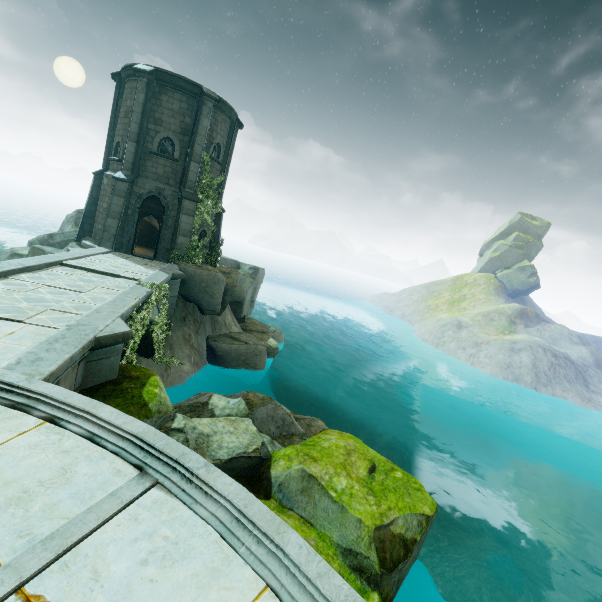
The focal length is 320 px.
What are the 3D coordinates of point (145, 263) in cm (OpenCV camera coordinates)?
(-797, -193, 1639)

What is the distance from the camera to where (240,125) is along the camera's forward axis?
66.7ft

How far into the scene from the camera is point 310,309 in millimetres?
67550

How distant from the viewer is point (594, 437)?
92.4 ft

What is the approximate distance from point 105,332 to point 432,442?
1156 inches

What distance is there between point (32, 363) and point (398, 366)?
132 ft

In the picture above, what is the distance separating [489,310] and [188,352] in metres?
42.8

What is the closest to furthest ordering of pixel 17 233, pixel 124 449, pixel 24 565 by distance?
pixel 24 565
pixel 124 449
pixel 17 233

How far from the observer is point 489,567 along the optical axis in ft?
50.6

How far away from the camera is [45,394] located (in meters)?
4.16

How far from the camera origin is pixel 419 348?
43.3 metres

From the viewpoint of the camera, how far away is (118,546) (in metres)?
2.78

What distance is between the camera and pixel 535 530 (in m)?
22.7

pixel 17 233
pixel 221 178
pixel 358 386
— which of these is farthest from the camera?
pixel 17 233

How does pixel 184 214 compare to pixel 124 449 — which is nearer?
pixel 124 449

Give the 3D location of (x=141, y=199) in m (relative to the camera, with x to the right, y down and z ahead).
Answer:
(-8.78, -5.60, 17.53)

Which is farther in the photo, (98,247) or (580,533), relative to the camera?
(580,533)

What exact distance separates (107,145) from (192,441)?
19.0 m

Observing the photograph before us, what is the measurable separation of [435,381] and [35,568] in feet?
124

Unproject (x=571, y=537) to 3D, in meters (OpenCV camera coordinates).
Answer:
(18.15, 15.85, 21.77)

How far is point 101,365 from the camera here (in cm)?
679

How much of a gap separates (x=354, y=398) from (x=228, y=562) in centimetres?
3415

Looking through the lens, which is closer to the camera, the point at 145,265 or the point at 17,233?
the point at 145,265
